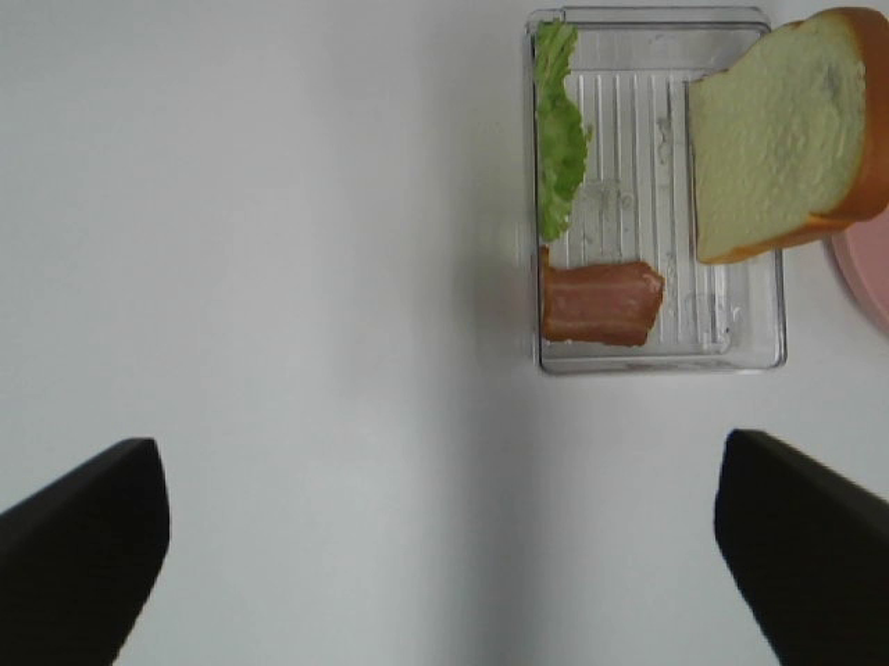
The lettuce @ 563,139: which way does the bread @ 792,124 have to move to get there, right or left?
Left.
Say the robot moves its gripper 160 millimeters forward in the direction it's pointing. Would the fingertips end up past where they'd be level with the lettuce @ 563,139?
No.
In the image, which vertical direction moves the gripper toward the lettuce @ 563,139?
Up.
